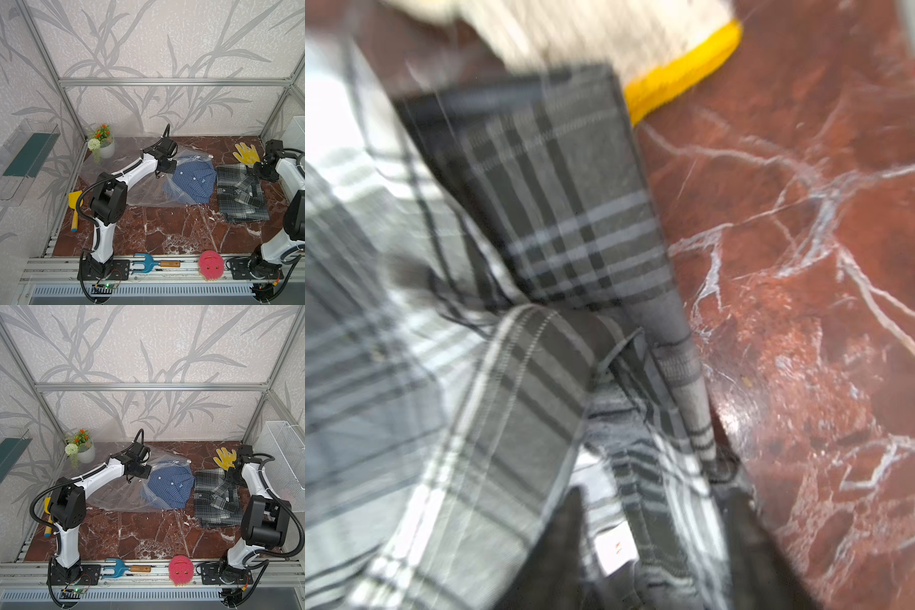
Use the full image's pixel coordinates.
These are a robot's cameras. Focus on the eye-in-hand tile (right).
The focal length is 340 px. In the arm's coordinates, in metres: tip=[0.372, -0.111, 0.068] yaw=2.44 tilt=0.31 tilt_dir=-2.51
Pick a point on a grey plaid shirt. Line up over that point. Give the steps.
Grey plaid shirt: pixel (332, 317)
Spot straight below the gripper: (649, 431)
Gap right in the image ≈ -0.114 m
Gap up in the image ≈ 0.041 m
Image right, in the arm's axes = (cos(yaw), sin(yaw)) = (cos(2.44), sin(2.44)) = (-0.764, 0.645)
Image up, in the arm's axes = (-sin(yaw), cos(yaw)) = (-0.645, -0.764)
Move = gap right × image right + gap up × image up = -0.114 × (-0.764, 0.645) + 0.041 × (-0.645, -0.764) = (0.061, -0.105) m
Goal = tip + move = (0.372, -0.111) + (0.061, -0.105) = (0.433, -0.216) m
Distance to move = √(0.061² + (-0.105)²) = 0.121 m
Lined up before moving (within 0.02 m)? 0.121 ≥ 0.02, so no
